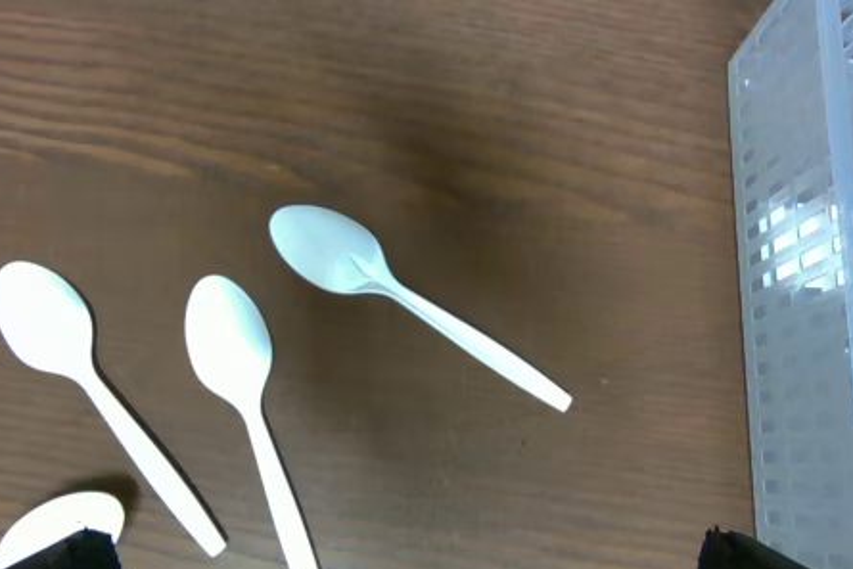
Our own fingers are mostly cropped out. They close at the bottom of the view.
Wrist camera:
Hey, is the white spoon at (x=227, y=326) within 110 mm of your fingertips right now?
no
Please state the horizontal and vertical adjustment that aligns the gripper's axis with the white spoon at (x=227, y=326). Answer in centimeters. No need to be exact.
To center the white spoon at (x=227, y=326) on the tool axis, the gripper moves 8 cm to the left and 5 cm down.
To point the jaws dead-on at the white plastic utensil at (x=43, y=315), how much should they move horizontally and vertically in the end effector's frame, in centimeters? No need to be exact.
Go 17 cm to the left and 4 cm down.
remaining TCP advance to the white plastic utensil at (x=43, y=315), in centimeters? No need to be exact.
I'd say 19 cm.
